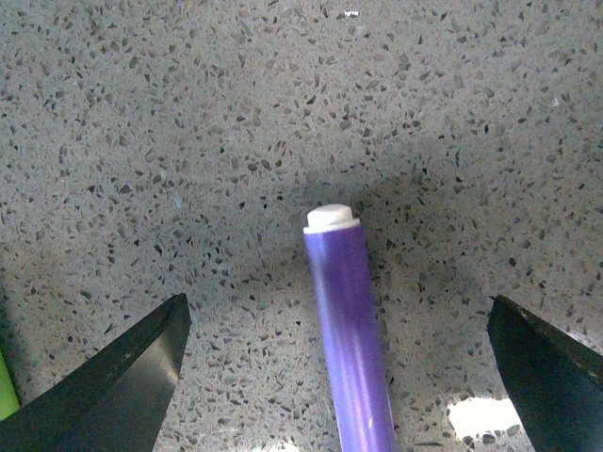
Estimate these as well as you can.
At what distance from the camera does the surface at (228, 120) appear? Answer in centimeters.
10.9 cm
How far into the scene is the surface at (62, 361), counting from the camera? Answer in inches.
4.7 in
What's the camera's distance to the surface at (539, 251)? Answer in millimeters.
106 mm
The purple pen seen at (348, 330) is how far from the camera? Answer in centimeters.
9.8 cm
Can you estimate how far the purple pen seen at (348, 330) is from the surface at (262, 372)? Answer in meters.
0.034 m
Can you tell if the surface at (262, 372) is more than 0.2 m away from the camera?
no
